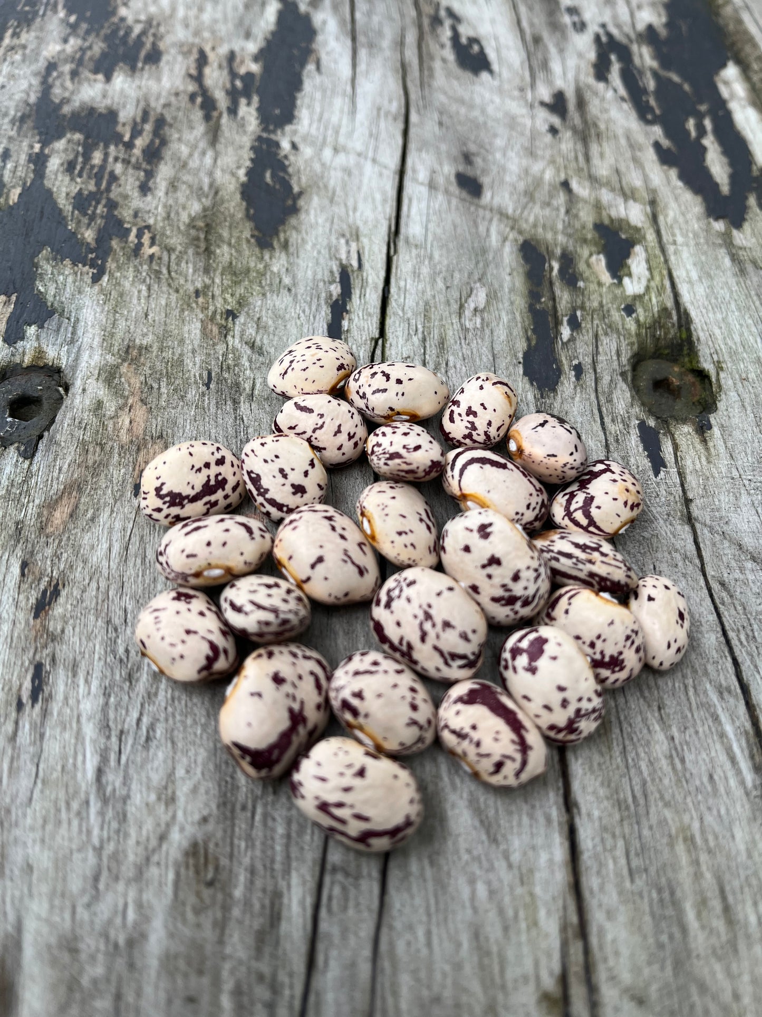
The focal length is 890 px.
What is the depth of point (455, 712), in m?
0.099
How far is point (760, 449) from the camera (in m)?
0.135
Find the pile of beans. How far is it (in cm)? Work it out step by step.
Location: (415, 605)
Opposite edges: (160, 560), (688, 617)
Size in the image = √((688 - 160)² + (617 - 560)²) = 531 px
Actual size ≈ 6.4 cm
Distance from the camera = focal length × actual size / size in the image = 890 × 6.4 / 531 = 10.7 cm
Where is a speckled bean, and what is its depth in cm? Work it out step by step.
Location: (357, 794)
Opposite edges: (297, 763), (416, 827)
Size in the image = √((416 - 297)² + (827 - 763)²) = 135 px
Actual size ≈ 1.4 cm
Distance from the camera = focal length × actual size / size in the image = 890 × 1.4 / 135 = 9.2 cm
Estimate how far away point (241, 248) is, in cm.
15.1
